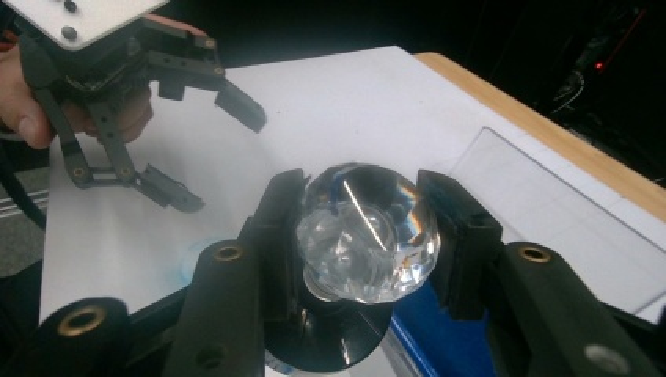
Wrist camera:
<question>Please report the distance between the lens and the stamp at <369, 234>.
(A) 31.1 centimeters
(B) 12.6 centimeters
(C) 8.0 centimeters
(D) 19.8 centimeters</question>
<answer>C</answer>
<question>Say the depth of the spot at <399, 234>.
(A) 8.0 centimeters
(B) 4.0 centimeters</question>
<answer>A</answer>
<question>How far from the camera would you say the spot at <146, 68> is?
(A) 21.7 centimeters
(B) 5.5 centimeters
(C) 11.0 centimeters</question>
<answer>A</answer>
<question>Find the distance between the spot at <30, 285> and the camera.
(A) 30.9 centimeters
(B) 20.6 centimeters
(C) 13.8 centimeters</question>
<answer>A</answer>
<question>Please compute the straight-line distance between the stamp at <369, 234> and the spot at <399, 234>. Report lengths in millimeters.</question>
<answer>7 millimeters</answer>
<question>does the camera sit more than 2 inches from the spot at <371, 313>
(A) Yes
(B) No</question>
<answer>A</answer>
